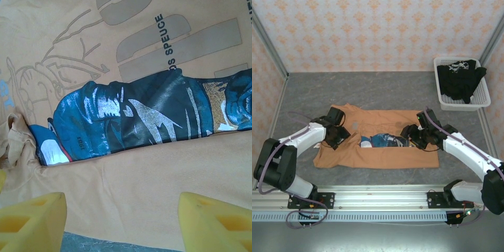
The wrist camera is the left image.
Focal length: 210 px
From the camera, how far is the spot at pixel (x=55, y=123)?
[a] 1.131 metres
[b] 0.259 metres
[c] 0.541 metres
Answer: [b] 0.259 metres
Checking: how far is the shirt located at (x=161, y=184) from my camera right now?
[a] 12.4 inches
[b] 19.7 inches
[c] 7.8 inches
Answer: [c] 7.8 inches
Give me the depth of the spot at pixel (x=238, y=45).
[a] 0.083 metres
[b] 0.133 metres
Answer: [b] 0.133 metres
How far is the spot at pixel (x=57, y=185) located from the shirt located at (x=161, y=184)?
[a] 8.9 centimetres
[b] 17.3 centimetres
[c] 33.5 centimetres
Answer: [b] 17.3 centimetres
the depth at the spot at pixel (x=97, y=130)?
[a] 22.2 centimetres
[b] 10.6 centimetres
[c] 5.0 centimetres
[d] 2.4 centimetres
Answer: [a] 22.2 centimetres
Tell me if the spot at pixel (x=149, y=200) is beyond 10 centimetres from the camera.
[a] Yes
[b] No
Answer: [a] Yes
